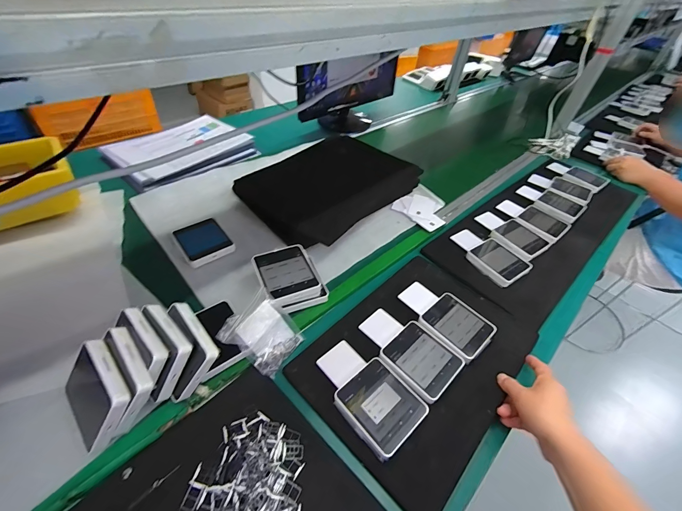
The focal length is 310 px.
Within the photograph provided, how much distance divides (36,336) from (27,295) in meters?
0.07

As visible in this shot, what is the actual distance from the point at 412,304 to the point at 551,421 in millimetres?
233

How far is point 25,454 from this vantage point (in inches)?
14.42

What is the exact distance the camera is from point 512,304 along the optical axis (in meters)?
0.55

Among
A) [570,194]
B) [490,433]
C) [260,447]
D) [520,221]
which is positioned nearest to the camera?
[260,447]

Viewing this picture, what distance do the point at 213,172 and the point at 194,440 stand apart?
59.3cm

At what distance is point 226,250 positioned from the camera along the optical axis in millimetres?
560

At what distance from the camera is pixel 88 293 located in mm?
441

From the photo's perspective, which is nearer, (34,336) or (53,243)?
(34,336)

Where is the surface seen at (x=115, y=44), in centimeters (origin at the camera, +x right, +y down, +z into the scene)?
(-13.3, -12.5, 18.1)

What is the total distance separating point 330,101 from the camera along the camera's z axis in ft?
3.03

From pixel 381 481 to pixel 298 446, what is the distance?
0.11 metres

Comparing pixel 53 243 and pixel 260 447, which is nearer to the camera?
pixel 260 447

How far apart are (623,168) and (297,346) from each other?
1.07m

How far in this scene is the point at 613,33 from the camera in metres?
0.86

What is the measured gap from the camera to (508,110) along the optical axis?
5.881ft

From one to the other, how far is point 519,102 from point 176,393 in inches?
83.69

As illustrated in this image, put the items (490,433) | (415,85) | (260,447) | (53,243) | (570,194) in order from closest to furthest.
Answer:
1. (260,447)
2. (490,433)
3. (53,243)
4. (570,194)
5. (415,85)

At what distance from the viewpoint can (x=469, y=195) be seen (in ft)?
2.64

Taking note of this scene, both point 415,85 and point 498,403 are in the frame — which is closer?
point 498,403

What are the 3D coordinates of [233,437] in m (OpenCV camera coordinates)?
(-0.129, 0.219, 0.367)

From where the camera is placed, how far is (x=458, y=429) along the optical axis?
1.290 feet

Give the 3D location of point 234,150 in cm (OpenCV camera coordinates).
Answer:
(-28.8, -28.4, 83.2)
